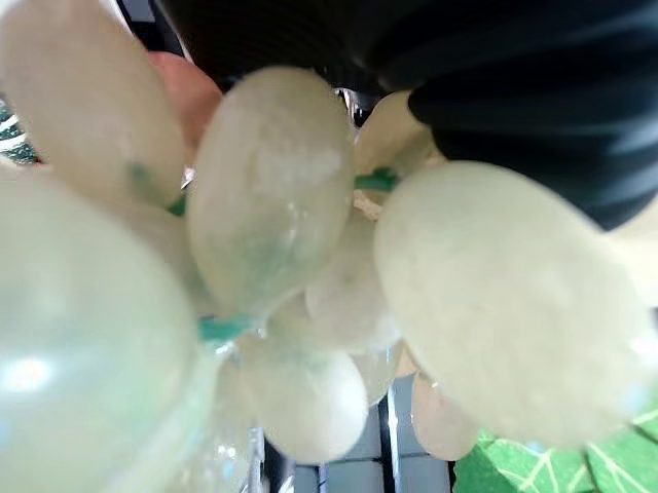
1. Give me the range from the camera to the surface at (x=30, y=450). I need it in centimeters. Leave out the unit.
5
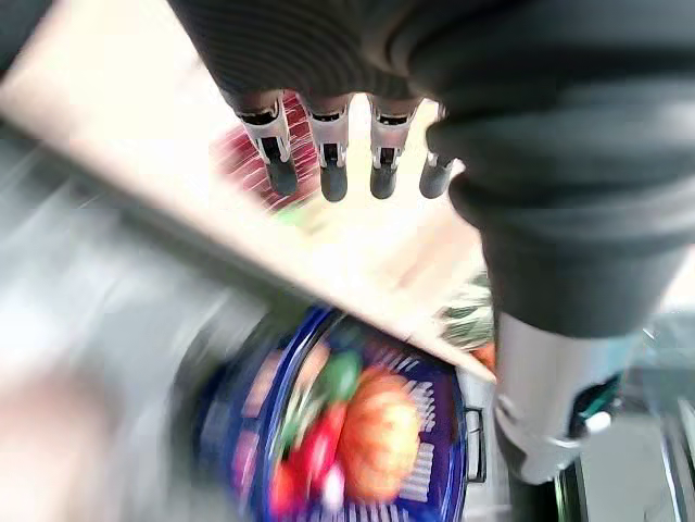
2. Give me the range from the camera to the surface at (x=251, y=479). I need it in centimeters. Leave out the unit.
38
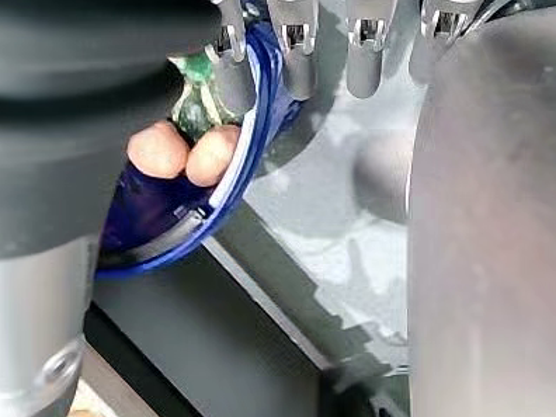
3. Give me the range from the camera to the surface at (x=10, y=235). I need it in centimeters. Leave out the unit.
5
